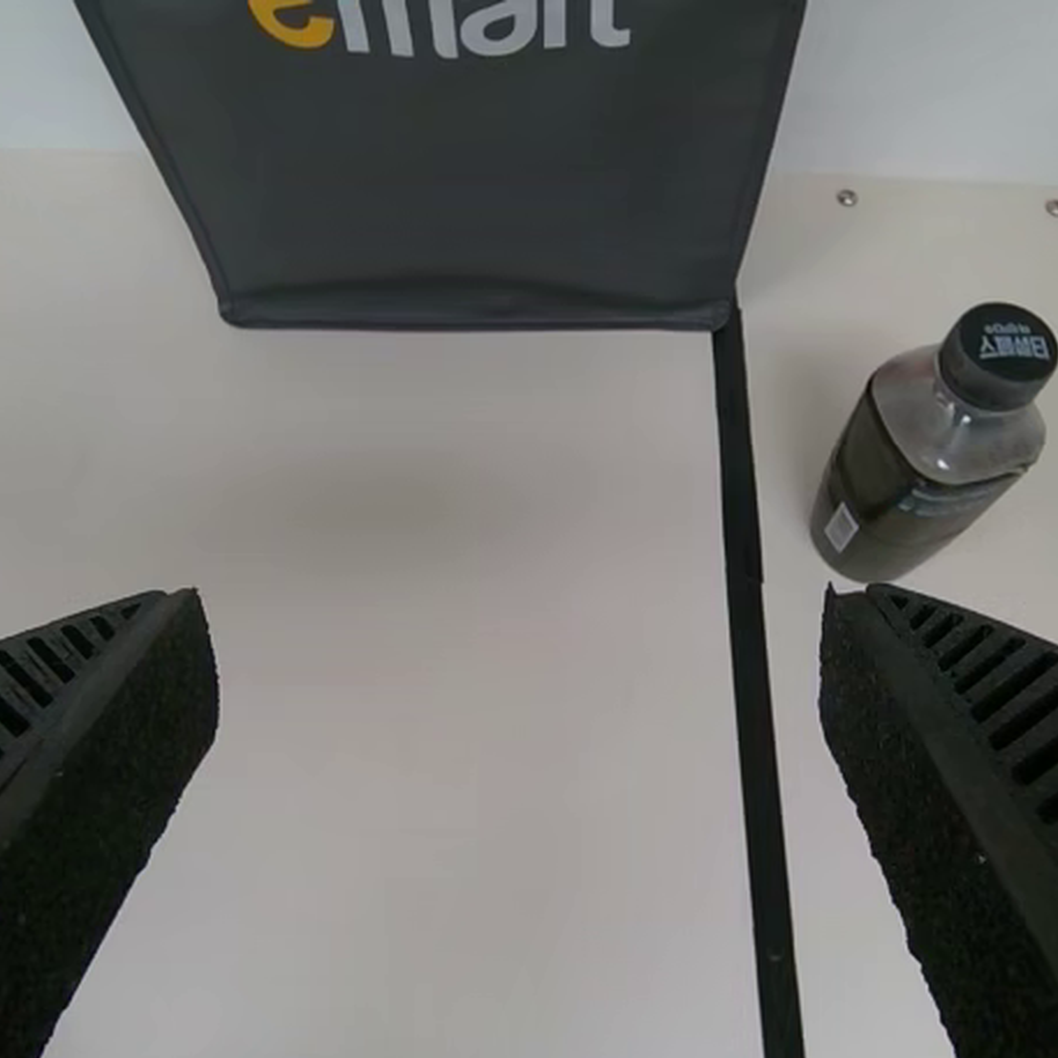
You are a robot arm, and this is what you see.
**How far apart are the black cap at 1001,353 and the bottle at 943,434 in real space, point to point?
Options: 0.4 inches | 0.7 inches | 1.6 inches | 3.3 inches**
1.6 inches

**Tell me the width of the bottle in the real world.
Options: 2.8 inches | 2.0 inches | 1.4 inches | 1.0 inches**
2.8 inches

**What's the grasp width for the black cap?
Options: 1.5 inches | 1.0 inches**
1.5 inches

